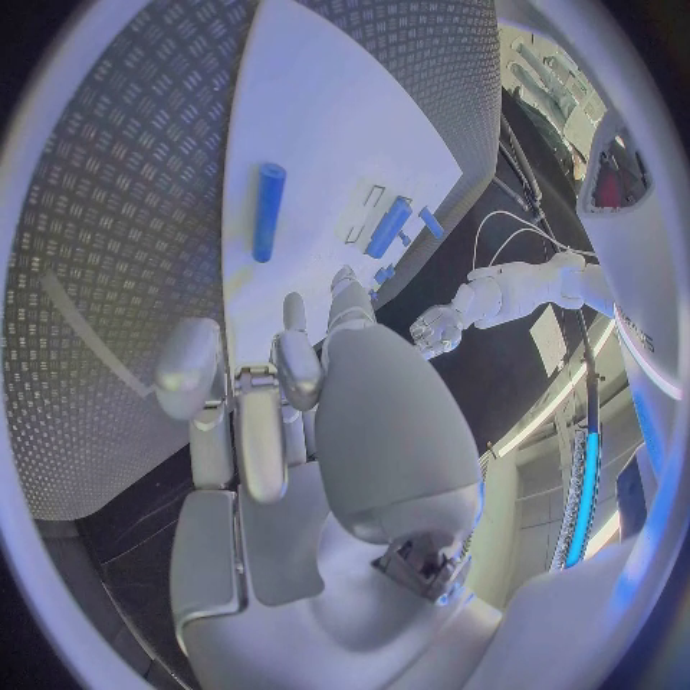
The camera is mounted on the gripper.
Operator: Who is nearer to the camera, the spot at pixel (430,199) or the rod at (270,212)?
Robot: rod at (270,212)
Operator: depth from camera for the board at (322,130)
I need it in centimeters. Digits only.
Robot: 8.7
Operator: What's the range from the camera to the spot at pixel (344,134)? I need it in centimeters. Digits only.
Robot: 9.7
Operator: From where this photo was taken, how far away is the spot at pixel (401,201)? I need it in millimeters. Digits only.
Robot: 168
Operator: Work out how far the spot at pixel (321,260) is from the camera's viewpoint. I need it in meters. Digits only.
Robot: 0.195
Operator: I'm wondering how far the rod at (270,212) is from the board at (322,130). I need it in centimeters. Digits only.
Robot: 5.2
